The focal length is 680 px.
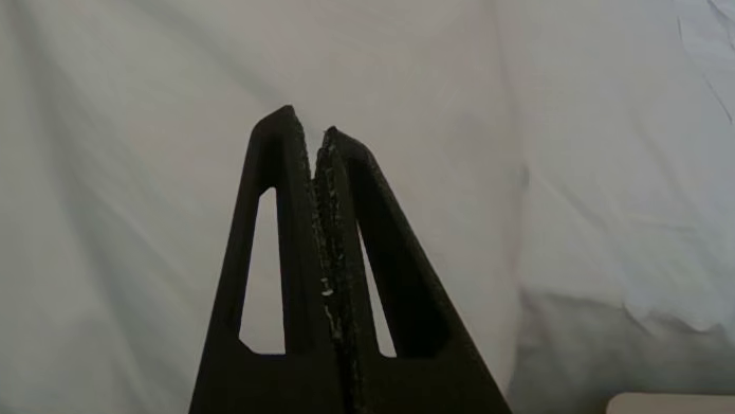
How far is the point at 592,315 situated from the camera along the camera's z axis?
0.484m

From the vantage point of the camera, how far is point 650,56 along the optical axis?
0.591 meters

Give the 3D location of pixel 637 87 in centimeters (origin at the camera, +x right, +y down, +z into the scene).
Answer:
(20.9, -9.5, 56.5)

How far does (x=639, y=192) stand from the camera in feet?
1.664

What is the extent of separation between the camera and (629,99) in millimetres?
556

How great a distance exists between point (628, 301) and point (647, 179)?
0.091 meters

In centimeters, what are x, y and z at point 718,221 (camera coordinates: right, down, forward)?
(23.7, 0.9, 50.3)

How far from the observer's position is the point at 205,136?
0.378 m

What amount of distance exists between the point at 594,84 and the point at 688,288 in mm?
173

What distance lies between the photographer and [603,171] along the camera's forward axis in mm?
514

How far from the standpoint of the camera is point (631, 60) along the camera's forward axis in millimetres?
587

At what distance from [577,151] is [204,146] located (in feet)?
0.933

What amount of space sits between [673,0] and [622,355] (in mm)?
334

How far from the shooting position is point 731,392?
518 millimetres

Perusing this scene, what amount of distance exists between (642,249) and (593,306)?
0.172 feet

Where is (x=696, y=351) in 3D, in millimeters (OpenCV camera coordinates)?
(220, 97, 499)

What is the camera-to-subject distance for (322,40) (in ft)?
1.309
